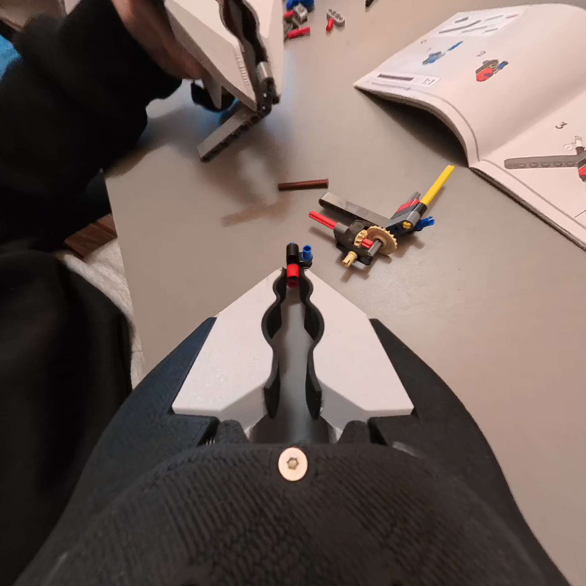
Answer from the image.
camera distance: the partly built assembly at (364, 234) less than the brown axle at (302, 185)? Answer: Yep
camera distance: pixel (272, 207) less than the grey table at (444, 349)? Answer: Nope
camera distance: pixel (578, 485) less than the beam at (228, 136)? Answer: Yep
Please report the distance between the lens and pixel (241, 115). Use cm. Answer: 14.1 centimetres
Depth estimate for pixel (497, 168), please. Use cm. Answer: 15.2 centimetres
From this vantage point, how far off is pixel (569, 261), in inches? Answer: 5.1 inches
